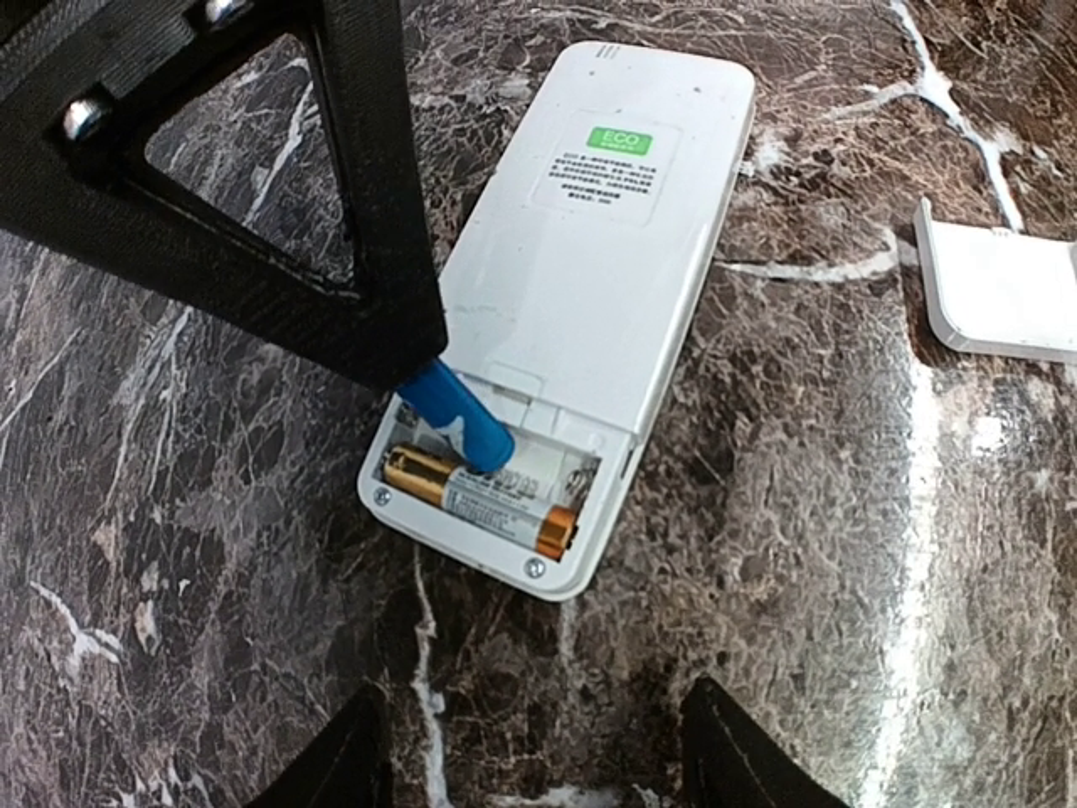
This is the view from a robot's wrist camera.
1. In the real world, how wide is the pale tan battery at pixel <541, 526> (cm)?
1.0 centimetres.
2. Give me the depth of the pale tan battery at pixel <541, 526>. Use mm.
107 millimetres.
